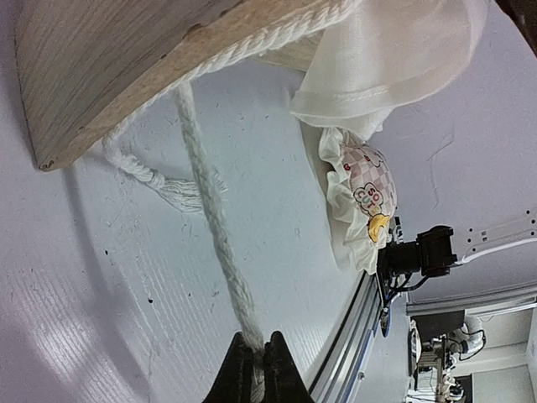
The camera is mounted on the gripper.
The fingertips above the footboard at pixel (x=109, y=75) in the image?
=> No.
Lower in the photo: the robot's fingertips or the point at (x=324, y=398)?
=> The point at (x=324, y=398).
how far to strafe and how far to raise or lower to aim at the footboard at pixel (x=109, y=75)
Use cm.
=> Left by 3.8 centimeters, up by 8.9 centimeters.
